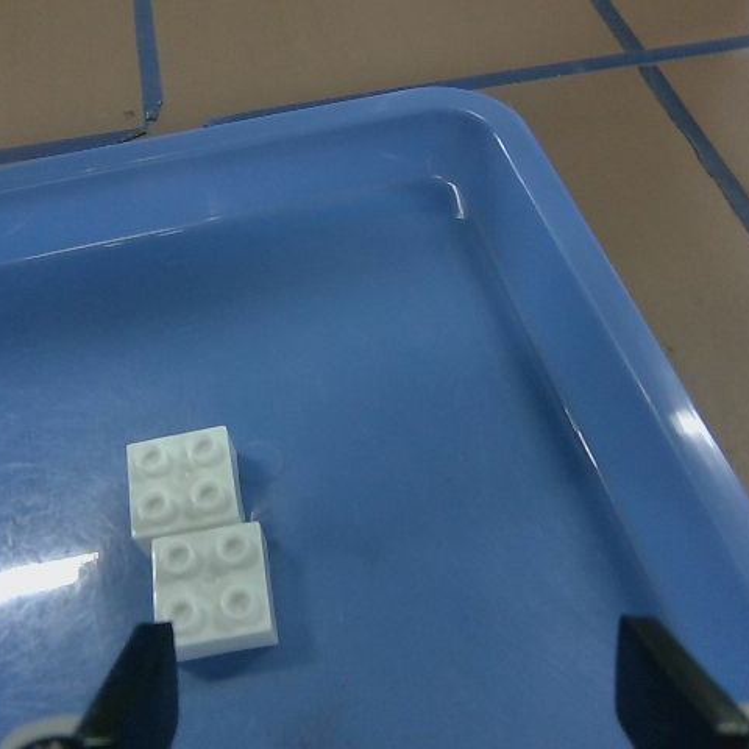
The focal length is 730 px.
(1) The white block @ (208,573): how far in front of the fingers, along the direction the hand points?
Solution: about 4.6 cm
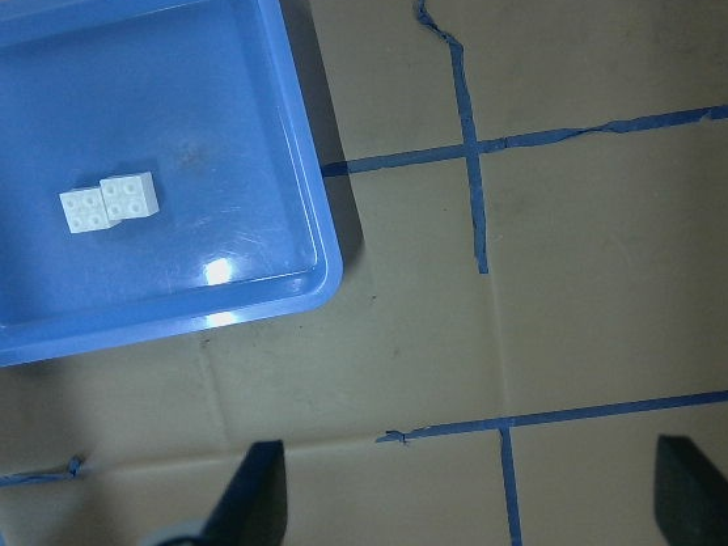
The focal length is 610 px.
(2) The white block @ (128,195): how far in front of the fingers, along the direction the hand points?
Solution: about 31.0 cm
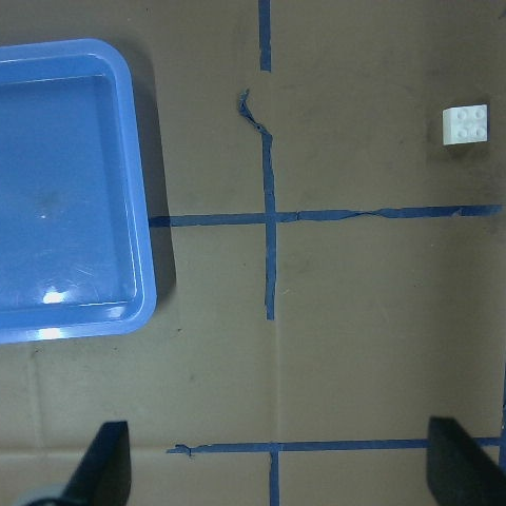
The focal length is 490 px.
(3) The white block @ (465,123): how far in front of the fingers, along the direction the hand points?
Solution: about 29.0 cm
